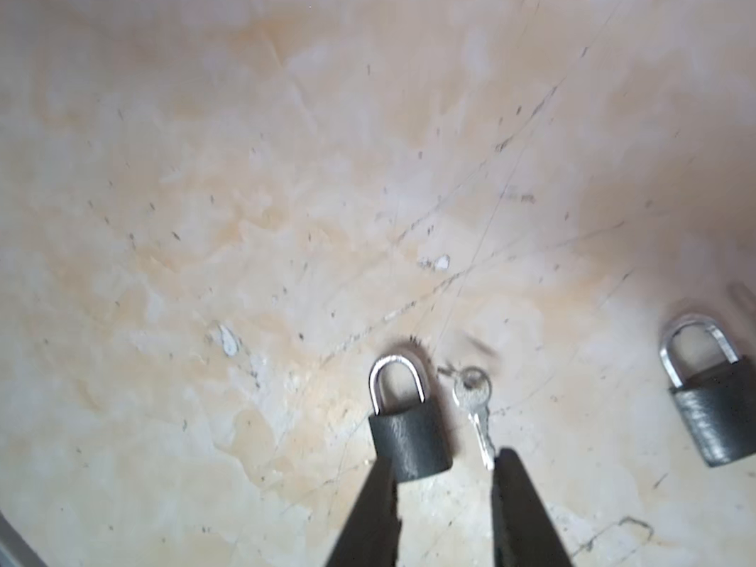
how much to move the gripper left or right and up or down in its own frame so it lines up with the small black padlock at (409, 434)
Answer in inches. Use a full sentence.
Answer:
The in-plane displacement from the gripper axis to the small black padlock at (409, 434) amounts to 0.4 in to the left and 3.3 in down.
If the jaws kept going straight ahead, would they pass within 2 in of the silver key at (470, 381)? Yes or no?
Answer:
no
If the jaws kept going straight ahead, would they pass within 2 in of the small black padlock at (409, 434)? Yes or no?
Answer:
no
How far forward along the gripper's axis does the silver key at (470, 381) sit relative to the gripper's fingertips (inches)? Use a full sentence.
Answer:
Along the gripper's pointing direction, the silver key at (470, 381) lies ahead of the fingertips by 3.8 in.
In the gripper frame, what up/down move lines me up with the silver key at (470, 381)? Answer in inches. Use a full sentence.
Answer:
The gripper's vertical error to the silver key at (470, 381), expressed in its own frame, is 2.8 in down.
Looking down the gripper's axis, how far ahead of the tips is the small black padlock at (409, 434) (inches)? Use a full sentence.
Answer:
Only counting the approach direction, the small black padlock at (409, 434) is forward of the fingertip plane by 3.2 in.
